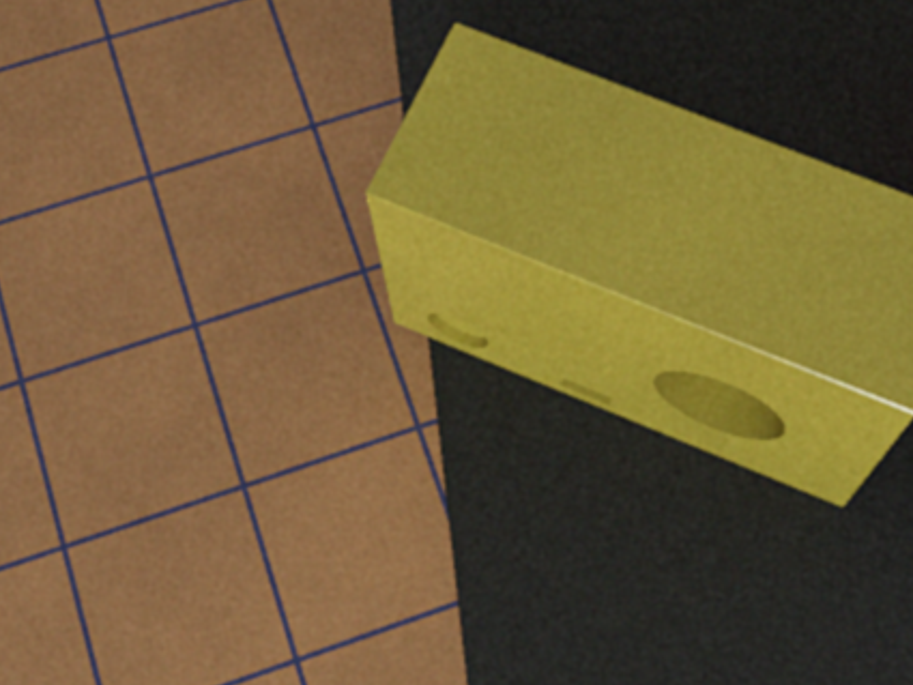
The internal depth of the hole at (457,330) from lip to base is 0.004 m.
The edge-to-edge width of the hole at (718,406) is 0.042 m.
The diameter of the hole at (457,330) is 0.021 m.
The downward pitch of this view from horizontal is 69 degrees.
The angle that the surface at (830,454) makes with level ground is 90 degrees.
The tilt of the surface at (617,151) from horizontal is 0 degrees.
